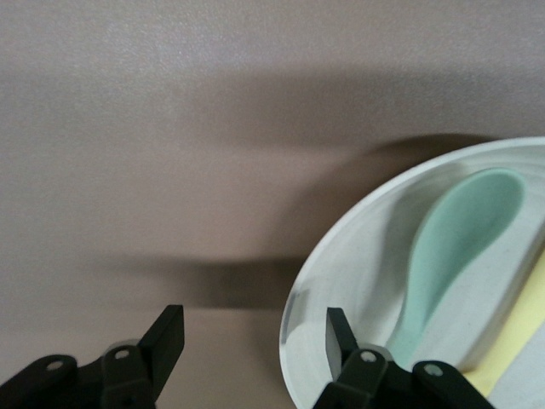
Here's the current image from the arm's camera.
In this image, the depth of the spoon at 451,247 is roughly 15.2 cm.
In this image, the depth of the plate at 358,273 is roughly 17.0 cm.
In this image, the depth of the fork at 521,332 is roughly 17.4 cm.
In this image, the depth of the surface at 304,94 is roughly 14.3 cm.
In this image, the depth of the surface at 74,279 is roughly 17.7 cm.
